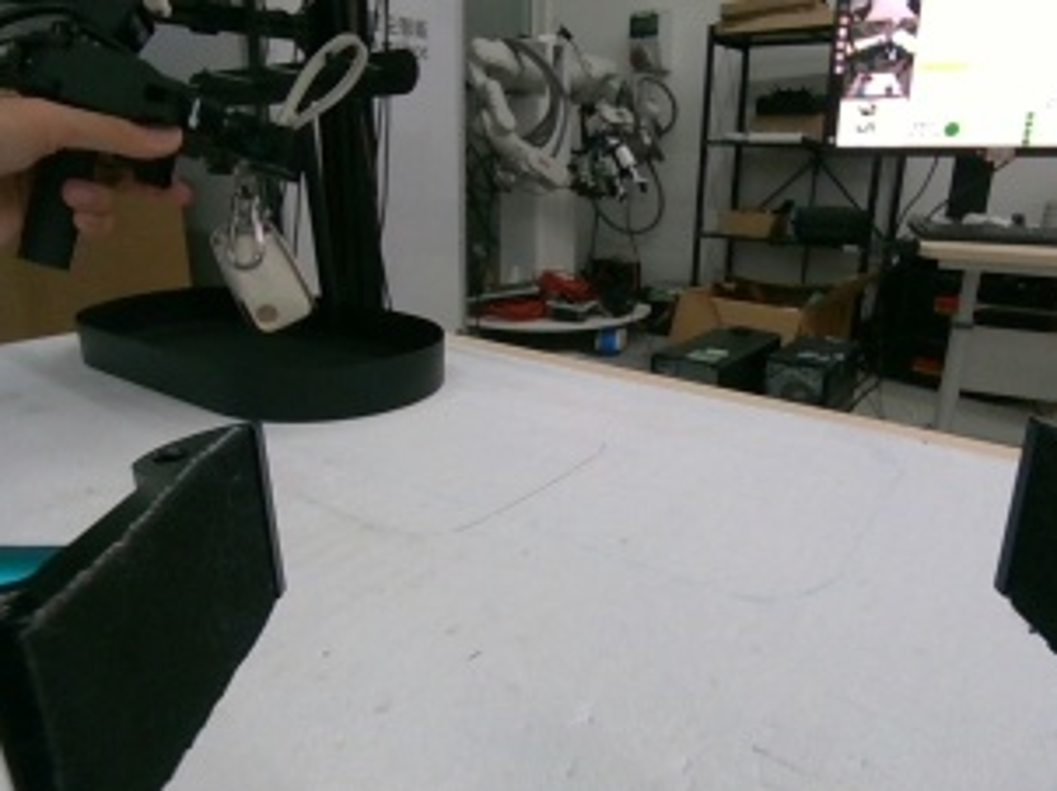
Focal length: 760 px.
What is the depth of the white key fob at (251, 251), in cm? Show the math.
Physical size ≈ 7.0 cm
Opposite edges: (231, 210), (287, 327)
Size in pixels = √((287 − 231)² + (327 − 210)²) = 130 px
Depth = focal length × physical size ÷ size in pixels = 760 × 7.0 ÷ 130 = 40.9 cm
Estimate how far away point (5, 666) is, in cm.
5.2
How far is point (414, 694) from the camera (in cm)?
21.1
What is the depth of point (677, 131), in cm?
336.9
